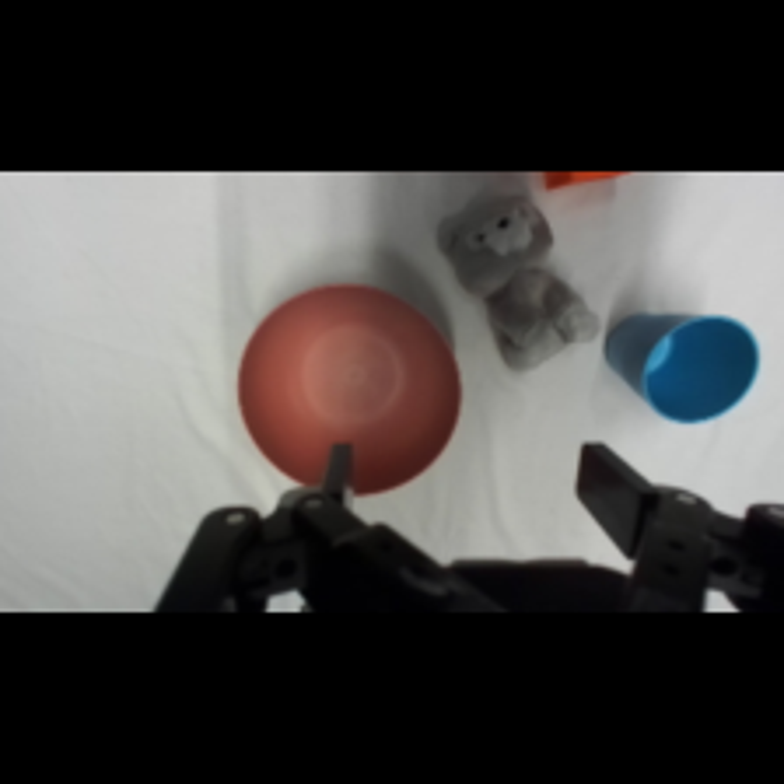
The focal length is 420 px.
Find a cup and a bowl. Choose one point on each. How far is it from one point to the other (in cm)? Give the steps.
Cup: at (684, 365), depth ≈ 35.4 cm
Bowl: at (351, 386), depth ≈ 39.4 cm
Gap in the image plane ≈ 28.2 cm
Depth gap = 39.4 - 35.4 = 4.0 cm
Total distance = √(gap in the image plane² + depth gap²) = √(28.2² + 4.0²) = 28.5 cm
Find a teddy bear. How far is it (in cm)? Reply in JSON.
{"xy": [512, 281], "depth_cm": 31.6}
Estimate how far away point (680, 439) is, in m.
0.40
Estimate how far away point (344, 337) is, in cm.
38.0
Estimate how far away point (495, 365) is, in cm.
38.4
